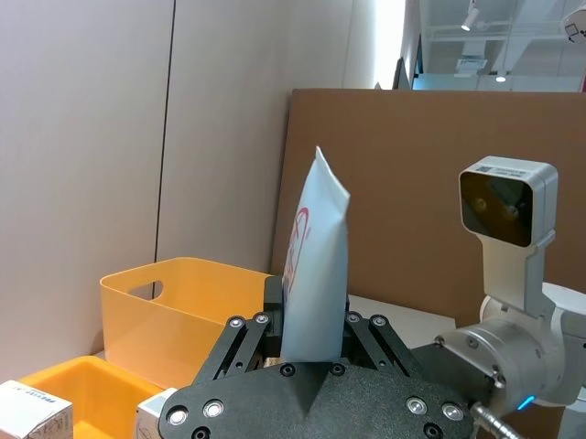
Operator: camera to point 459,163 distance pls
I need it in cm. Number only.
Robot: 80.0
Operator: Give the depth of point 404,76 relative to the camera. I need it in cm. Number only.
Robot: 269.9
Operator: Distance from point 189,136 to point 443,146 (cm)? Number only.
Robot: 55.2
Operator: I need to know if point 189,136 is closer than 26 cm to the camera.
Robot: No
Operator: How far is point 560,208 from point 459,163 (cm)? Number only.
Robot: 21.5
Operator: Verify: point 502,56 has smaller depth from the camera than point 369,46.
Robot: No
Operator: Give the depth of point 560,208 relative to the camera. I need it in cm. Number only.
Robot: 72.5
